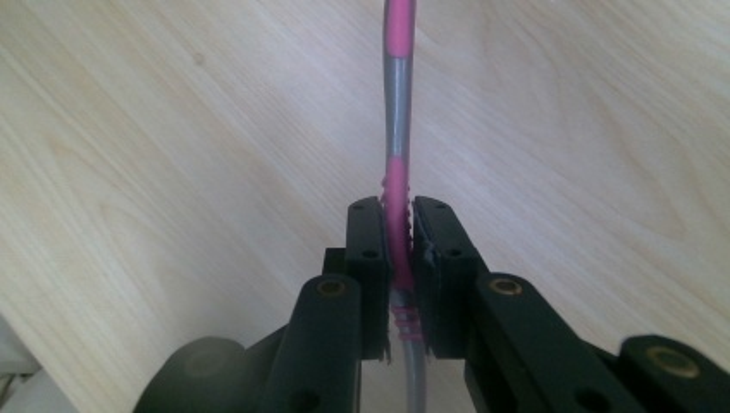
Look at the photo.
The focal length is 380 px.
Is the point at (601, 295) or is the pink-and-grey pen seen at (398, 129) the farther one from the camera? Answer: The point at (601, 295)
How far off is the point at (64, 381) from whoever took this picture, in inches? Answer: 6.8 inches
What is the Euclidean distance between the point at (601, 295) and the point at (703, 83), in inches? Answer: 3.9 inches
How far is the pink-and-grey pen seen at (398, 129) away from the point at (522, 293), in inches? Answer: 1.8 inches
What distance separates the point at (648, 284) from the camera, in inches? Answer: 6.0 inches
